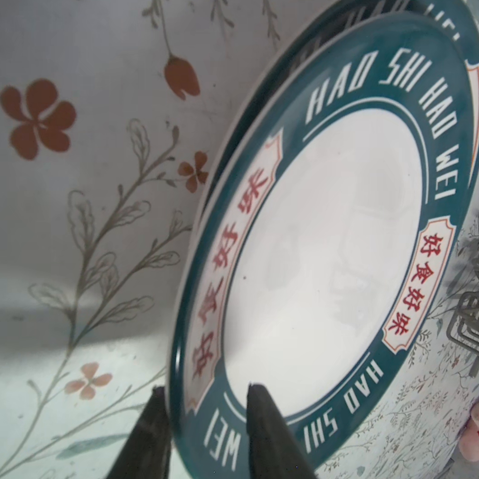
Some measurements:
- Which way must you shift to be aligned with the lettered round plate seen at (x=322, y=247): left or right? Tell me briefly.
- Right, as far as I can tell.
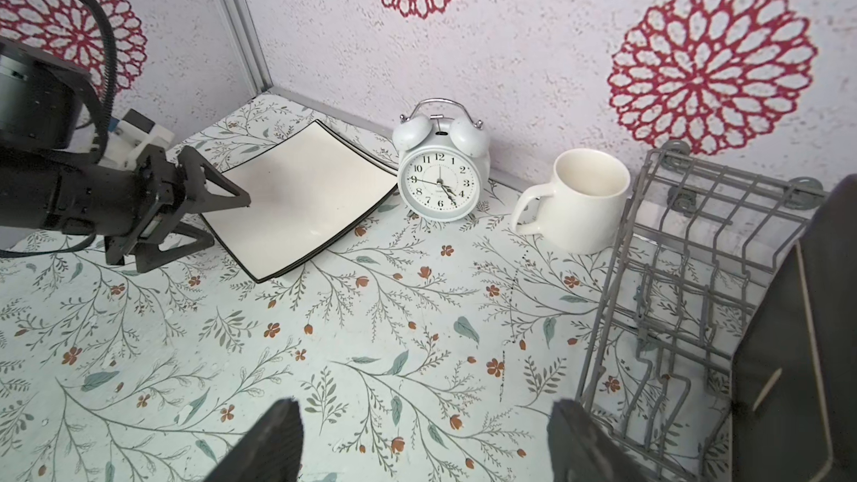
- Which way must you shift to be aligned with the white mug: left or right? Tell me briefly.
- Right, as far as I can tell.
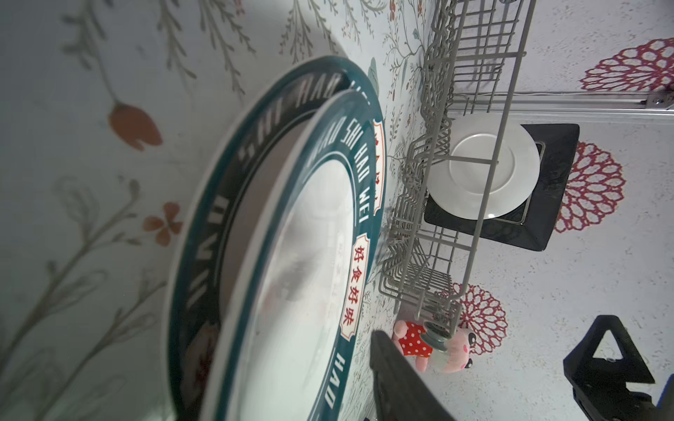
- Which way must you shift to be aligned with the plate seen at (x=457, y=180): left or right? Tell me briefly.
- Right, as far as I can tell.
